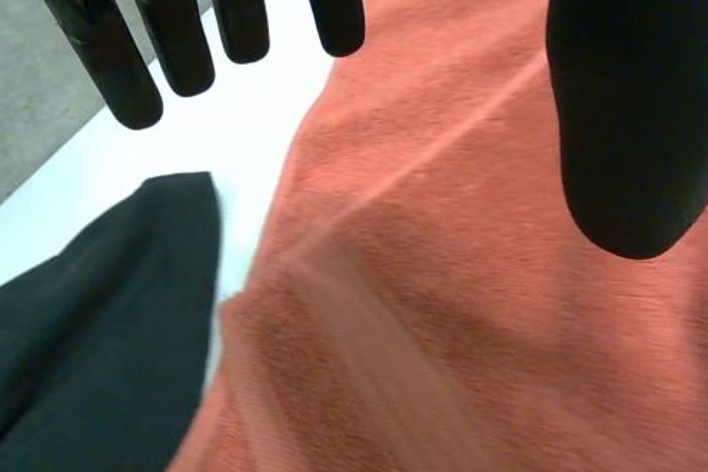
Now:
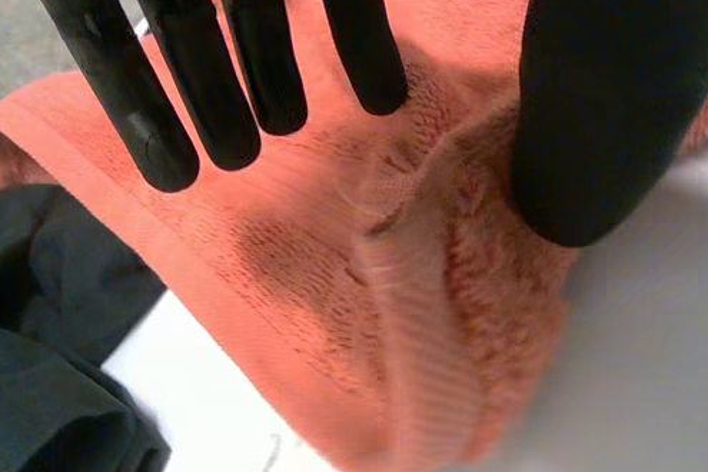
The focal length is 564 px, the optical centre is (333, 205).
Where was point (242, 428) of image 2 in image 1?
out of view
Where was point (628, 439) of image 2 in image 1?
out of view
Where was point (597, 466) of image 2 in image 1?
out of view
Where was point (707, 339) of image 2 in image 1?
out of view
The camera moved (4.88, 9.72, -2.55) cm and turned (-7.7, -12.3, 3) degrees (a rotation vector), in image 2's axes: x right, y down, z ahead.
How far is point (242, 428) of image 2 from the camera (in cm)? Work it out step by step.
Match in image 1: out of view, so can't triangulate
Depth by eye: about 18.4 cm
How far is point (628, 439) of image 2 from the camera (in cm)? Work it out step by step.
Match in image 1: out of view, so can't triangulate
Depth by eye: about 12.0 cm
